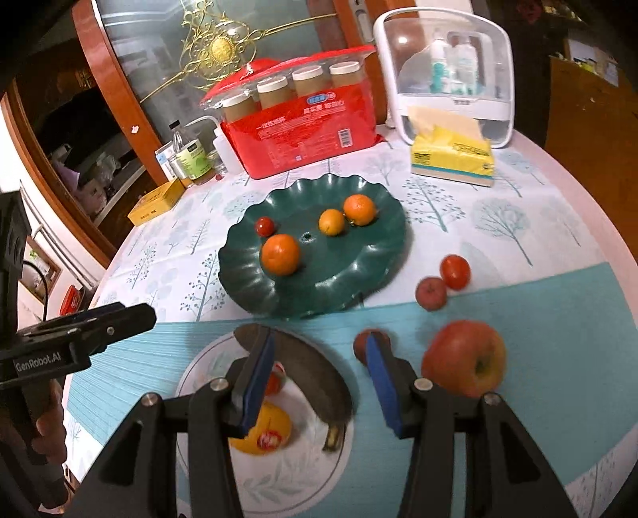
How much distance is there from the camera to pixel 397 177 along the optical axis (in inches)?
14.00

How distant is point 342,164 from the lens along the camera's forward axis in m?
0.423

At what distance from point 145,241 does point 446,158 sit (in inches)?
25.72

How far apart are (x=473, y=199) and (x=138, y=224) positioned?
81.9 cm

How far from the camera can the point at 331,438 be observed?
158 millimetres

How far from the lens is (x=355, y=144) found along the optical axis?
0.433m

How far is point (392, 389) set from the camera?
0.077m

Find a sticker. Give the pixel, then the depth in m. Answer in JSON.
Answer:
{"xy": [269, 441], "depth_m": 0.145}

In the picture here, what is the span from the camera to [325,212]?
0.944 ft

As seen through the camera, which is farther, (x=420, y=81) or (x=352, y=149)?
(x=352, y=149)

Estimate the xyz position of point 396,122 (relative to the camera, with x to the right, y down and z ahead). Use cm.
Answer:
(15.2, -29.9, 39.7)

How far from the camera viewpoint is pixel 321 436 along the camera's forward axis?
0.562 feet

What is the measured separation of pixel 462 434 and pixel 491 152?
0.369 meters

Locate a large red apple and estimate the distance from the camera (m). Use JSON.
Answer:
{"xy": [464, 358], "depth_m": 0.130}

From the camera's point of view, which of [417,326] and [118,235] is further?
[118,235]

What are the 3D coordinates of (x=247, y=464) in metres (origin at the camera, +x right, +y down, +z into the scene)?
(-0.066, 0.173, 0.165)

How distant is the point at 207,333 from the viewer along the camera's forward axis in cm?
26.8

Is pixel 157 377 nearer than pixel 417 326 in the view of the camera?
No

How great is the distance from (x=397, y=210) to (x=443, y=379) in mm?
204
